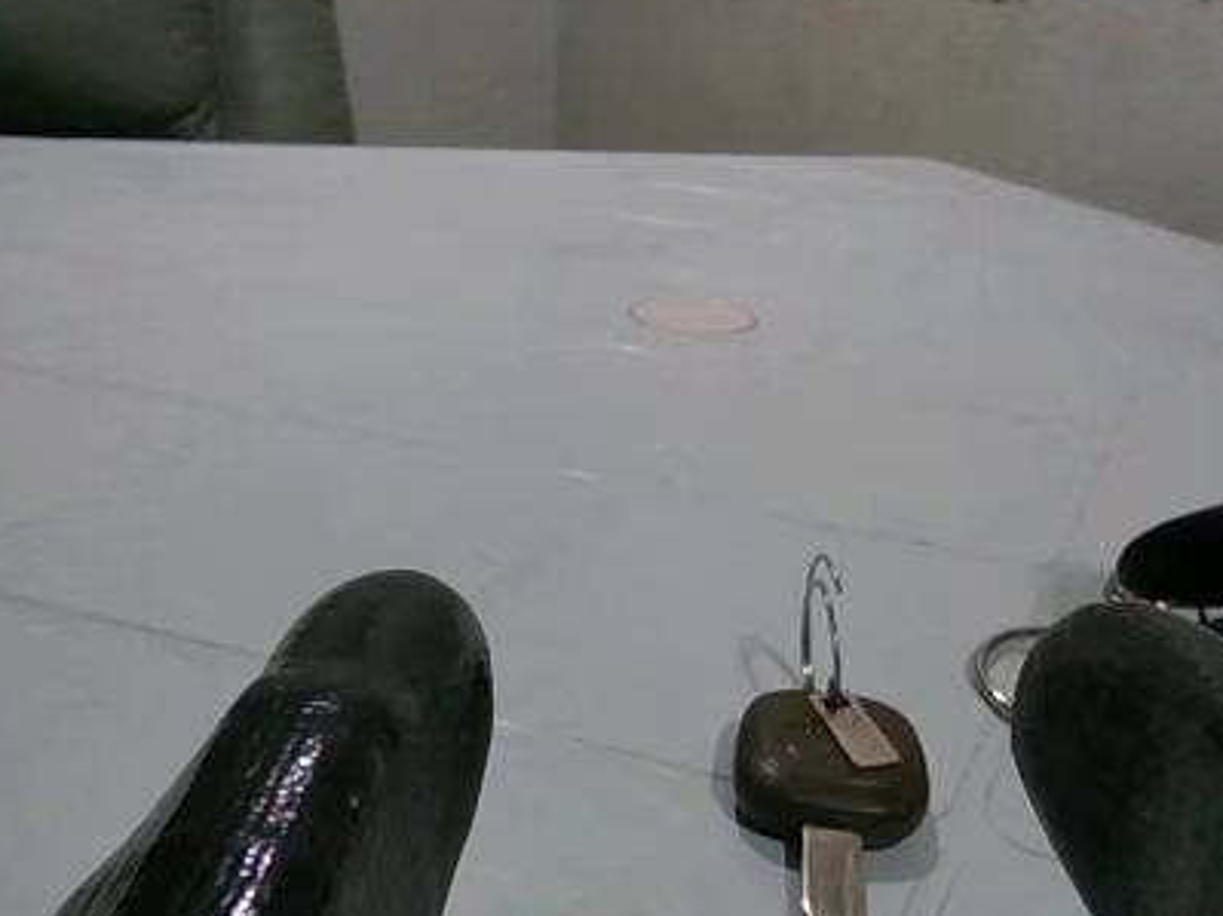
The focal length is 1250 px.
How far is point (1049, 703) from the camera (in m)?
0.098
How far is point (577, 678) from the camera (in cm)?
25.2
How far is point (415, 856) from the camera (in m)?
0.081
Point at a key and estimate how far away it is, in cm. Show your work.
Pixel: (829, 773)
Endpoints: (773, 836), (926, 791)
Apparent span = √((926 - 773)² + (836 - 791)²) = 159 px
Actual span ≈ 2.8 cm
Distance from the camera = focal length · actual span / apparent span = 1250 · 2.8 / 159 = 22.0 cm
